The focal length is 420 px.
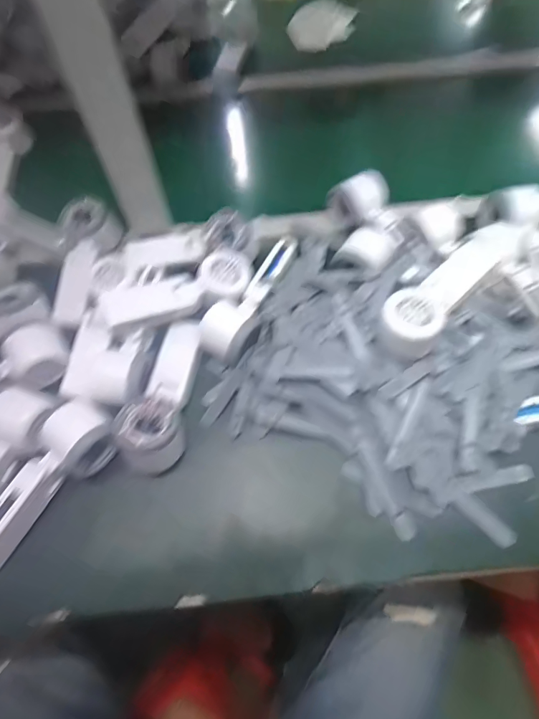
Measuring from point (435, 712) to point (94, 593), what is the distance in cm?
39.8

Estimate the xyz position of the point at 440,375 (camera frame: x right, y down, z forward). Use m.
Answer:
(0.171, 0.015, 0.424)

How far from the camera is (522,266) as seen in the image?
18.77 inches

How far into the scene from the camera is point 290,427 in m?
0.433

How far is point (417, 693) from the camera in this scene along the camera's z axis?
0.500 metres

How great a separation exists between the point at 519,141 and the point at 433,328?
122.8 centimetres

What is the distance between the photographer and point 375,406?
41.9cm

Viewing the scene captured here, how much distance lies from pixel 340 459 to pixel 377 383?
84 mm

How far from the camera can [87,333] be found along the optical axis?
448 millimetres

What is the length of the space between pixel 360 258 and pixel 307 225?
10.4cm

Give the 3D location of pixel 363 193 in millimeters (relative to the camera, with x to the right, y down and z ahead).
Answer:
(116, -207, 514)

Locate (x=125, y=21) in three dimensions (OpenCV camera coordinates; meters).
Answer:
(-0.244, -0.573, 0.677)

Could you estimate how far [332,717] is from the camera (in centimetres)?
49.2

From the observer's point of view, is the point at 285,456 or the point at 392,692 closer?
the point at 285,456

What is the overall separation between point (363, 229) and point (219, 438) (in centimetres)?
29.6

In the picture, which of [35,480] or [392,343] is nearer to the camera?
[35,480]

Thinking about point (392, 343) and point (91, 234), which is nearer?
point (392, 343)

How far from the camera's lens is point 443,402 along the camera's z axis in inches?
16.45

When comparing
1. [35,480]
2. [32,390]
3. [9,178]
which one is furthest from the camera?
[9,178]

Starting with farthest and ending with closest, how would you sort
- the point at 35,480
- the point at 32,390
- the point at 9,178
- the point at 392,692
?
the point at 9,178 → the point at 392,692 → the point at 32,390 → the point at 35,480

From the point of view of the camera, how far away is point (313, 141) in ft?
4.279

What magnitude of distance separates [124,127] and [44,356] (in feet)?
0.820

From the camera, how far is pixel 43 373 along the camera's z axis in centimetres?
43.8
